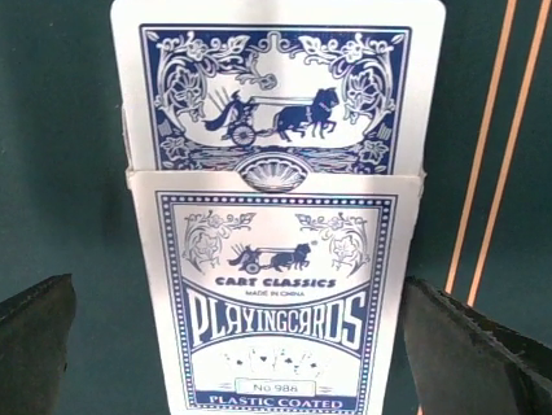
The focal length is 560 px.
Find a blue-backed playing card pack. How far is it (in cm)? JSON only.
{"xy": [280, 82], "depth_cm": 11.2}
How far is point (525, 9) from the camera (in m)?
0.119
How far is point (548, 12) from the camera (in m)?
0.119
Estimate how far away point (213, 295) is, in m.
0.143
